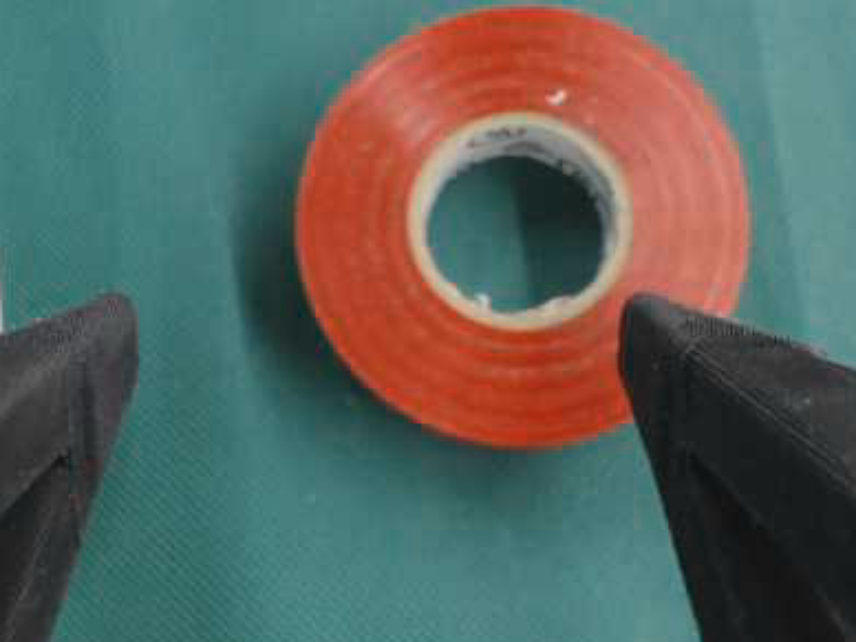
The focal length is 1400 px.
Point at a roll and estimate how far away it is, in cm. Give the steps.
Location: (554, 84)
Opposite edges: (364, 383), (670, 58)
Apparent size = √((670 − 364)² + (383 − 58)²) = 446 px
True size ≈ 7.4 cm
Distance = focal length × true size / apparent size = 1400 × 7.4 / 446 = 23.2 cm
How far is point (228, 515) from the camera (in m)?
0.240
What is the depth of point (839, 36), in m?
0.251
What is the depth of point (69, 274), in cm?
25.0
